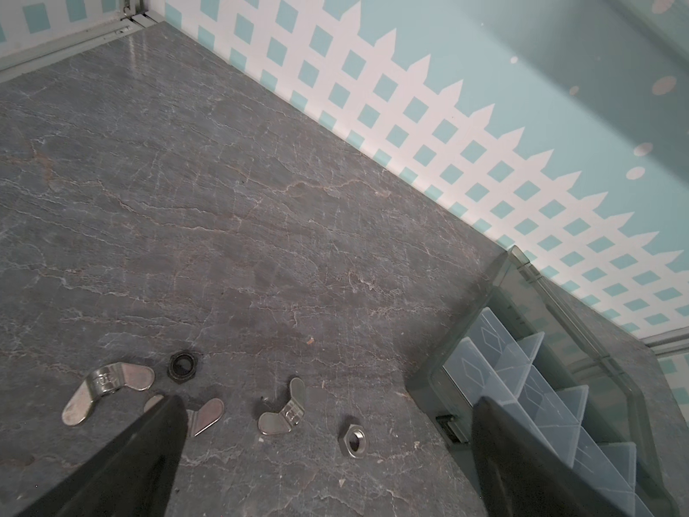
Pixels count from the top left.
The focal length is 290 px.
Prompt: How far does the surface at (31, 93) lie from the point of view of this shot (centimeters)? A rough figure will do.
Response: It's roughly 27 cm from the lens.

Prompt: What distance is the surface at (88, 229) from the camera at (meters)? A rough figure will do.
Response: It's roughly 0.24 m from the lens.

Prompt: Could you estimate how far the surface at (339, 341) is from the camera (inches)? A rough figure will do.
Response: 12 in or so.

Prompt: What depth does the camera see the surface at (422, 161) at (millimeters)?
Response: Depth: 538 mm.

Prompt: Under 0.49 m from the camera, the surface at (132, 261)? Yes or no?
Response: Yes.

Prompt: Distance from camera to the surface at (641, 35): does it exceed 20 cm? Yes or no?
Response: Yes.

